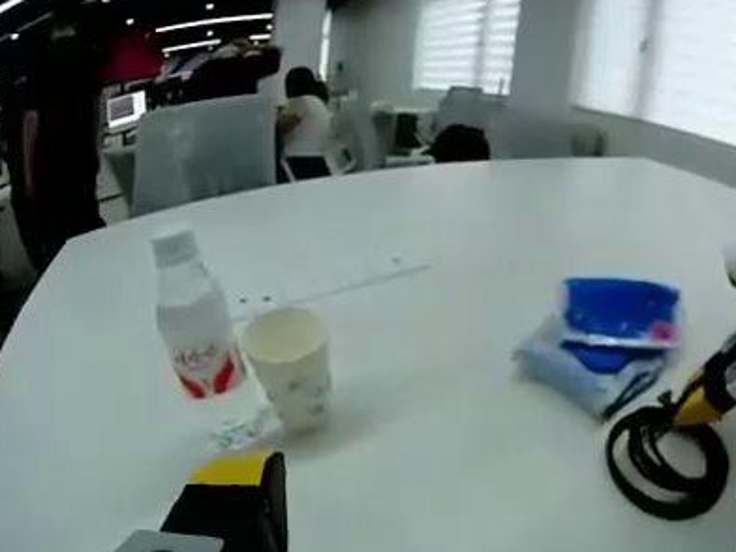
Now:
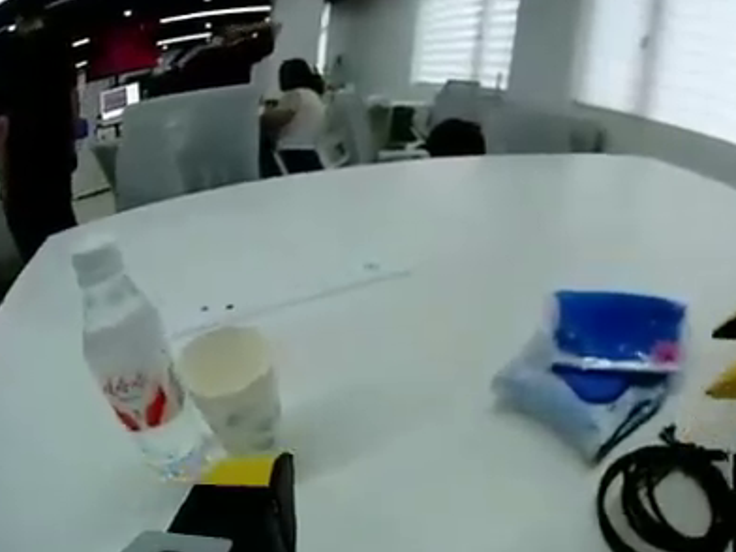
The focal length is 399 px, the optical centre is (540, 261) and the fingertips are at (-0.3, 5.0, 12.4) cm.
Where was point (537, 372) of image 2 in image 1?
[551, 347]
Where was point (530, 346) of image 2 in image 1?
[543, 325]
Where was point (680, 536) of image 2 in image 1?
[682, 477]
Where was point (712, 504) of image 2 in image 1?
[707, 455]
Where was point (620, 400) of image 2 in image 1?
[623, 372]
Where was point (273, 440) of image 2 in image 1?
[322, 407]
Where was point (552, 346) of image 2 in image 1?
[563, 325]
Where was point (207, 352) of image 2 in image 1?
[267, 328]
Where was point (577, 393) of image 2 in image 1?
[585, 365]
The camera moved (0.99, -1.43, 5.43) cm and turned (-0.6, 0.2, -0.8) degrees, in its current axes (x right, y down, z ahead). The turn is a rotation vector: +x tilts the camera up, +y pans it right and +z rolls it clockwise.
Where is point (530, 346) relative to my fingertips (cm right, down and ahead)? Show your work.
Match in image 1: (543, 325)
Lens distortion: small
Without the rotation = (543, 325) rotated by (0.6, -0.2, 0.8) degrees = (541, 321)
Disparity in y = 321 - 346 = -25 px
Pixels from centre = 321 - 261 = 60 px
Depth = (focal length * move down - pixels from centre * move ahead) / disparity = (399 * (-1.43) - 60 * 5.43) / (-25) = (-570.57 - 325.8) / (-25) = -896.37 / (-25) = 35.9 cm
Right of the camera ≈ -0.9 cm
Down from the camera ≈ 7.8 cm
From the fingertips = (right, down, depth) - fingertips = (-0.9, 7.8, 35.9) - (-0.3, 5.0, 12.4) = (-0.6, 2.8, 23.5) cm
Between the fingers? no
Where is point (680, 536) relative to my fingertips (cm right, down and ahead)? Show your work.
Match in image 1: (682, 477)
Lens distortion: too large to triangulate
Estimated depth ≈ 20.1 cm
Right of the camera ≈ 9.1 cm
Down from the camera ≈ 17.8 cm
From the fingertips = (right, down, depth) - fingertips = (9.1, 17.8, 20.1) - (-0.3, 5.0, 12.4) = (9.4, 12.8, 7.7) cm
Between the fingers? no
